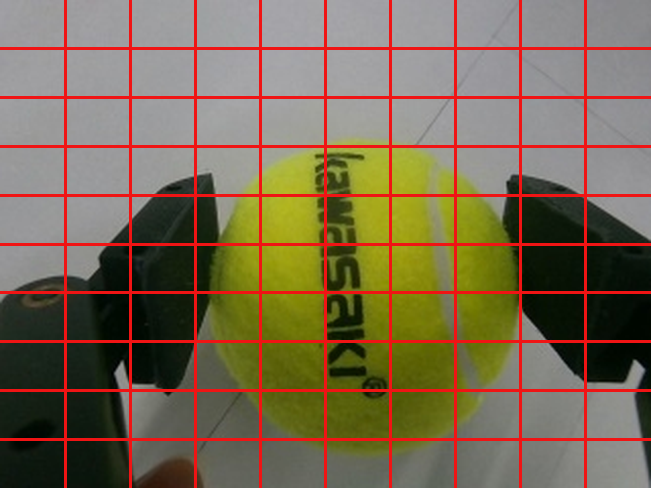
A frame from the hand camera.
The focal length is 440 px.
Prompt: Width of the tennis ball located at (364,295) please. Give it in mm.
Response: Best guess: 53 mm.

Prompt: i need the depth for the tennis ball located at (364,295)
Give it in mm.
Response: I'd say 63 mm.

